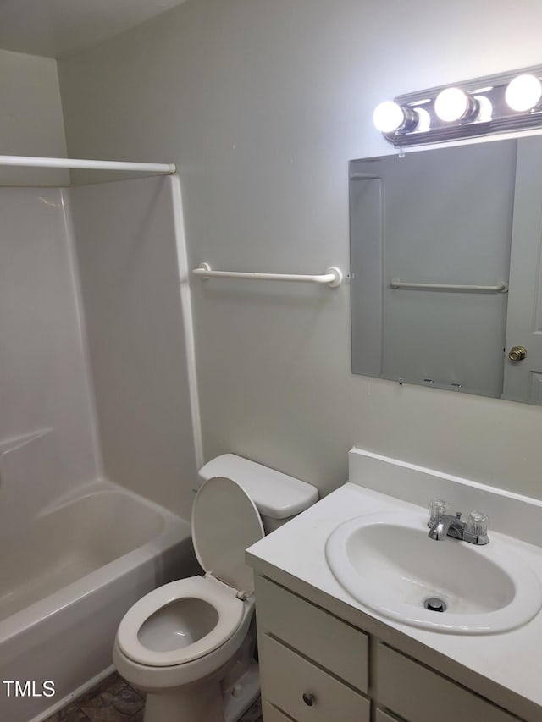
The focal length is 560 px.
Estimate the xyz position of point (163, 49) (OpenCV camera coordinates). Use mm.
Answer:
(-377, -1089, 1962)

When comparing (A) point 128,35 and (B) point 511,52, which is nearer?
(B) point 511,52

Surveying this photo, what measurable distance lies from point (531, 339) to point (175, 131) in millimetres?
1397

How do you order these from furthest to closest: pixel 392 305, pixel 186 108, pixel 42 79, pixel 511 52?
pixel 42 79 → pixel 186 108 → pixel 392 305 → pixel 511 52

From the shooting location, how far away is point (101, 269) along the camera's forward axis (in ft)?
8.20

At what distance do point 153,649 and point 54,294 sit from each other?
1584mm

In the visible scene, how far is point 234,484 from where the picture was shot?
6.17 feet

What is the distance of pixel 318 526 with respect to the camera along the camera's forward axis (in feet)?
5.02

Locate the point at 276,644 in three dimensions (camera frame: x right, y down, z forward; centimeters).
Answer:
(1, 74, 146)

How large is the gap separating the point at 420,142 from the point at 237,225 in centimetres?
71

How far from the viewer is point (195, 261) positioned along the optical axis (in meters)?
2.08

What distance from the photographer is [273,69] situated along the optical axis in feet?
5.47

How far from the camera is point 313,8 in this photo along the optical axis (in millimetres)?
1535

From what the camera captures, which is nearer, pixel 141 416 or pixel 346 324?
pixel 346 324

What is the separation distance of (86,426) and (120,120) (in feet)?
4.70

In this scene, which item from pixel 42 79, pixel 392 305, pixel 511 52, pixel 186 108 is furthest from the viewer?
pixel 42 79

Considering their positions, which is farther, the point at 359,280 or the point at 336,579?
the point at 359,280

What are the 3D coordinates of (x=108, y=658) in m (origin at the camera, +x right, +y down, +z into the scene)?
(-0.62, 1.13, 2.13)

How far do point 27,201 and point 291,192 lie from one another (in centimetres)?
137

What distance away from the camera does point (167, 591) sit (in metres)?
1.92

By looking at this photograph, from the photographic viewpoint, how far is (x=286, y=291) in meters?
1.81

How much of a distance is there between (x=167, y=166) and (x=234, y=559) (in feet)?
4.59

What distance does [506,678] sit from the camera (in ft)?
3.38
